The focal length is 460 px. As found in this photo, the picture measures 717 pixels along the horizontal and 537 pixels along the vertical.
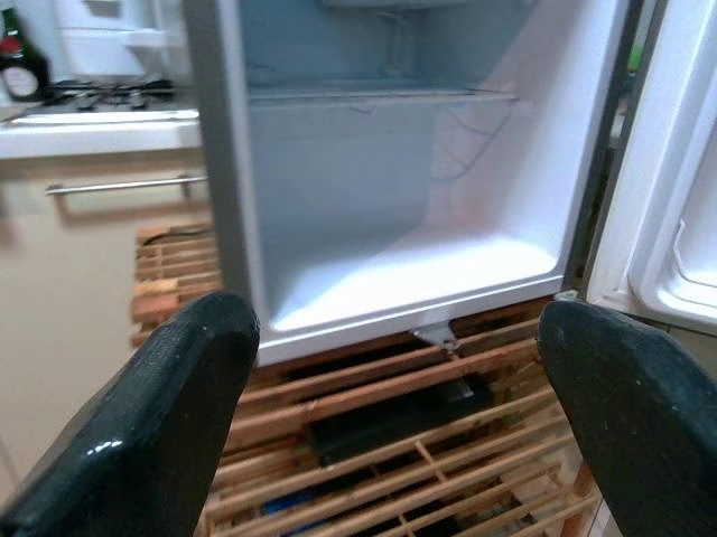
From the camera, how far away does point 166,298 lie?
21.12 inches

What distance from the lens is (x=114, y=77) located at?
0.881 metres

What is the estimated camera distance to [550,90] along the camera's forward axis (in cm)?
48.5

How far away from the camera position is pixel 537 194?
1.762 ft

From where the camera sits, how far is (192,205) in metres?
0.731

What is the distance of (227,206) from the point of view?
13.80 inches

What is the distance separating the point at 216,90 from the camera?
1.011ft

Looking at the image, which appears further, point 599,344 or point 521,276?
point 521,276

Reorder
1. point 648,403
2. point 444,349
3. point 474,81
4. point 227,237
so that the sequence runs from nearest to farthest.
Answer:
point 648,403
point 227,237
point 444,349
point 474,81

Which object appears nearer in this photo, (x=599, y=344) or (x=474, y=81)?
(x=599, y=344)

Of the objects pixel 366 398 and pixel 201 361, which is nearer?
pixel 201 361

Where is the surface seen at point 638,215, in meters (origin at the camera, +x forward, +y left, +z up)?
(0.425, -0.257, 0.050)

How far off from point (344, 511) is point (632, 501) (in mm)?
492

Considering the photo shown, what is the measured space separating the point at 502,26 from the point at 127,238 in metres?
0.608

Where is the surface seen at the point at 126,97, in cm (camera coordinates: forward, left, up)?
(78.7, 40.8, 29.5)

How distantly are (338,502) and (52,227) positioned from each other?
21.89 inches

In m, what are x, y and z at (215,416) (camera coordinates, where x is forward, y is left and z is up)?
(0.079, 0.026, -0.026)

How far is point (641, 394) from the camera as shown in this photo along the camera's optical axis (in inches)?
2.68

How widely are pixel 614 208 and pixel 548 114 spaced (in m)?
0.126

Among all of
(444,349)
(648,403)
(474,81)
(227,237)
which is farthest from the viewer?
(474,81)

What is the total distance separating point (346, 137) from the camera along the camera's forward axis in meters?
0.549

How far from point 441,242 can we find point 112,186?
18.99 inches

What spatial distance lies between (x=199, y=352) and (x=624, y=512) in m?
0.073
